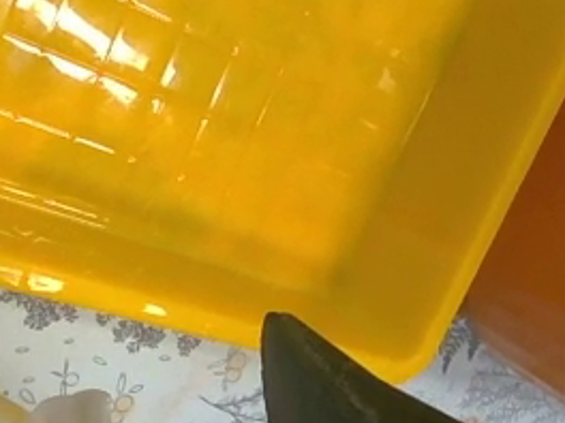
The distance from the camera to point (88, 270) is 29.1 cm.
The depth of point (56, 283) is 27.3 cm.
Point (516, 174) sits 37.9 cm from the camera.
In this image, the depth of point (407, 389) is roughly 48.6 cm.
The distance between the lens and point (110, 193) is 34.2 cm.
Seen from the camera, point (424, 167) lies at a depth of 40.9 cm.
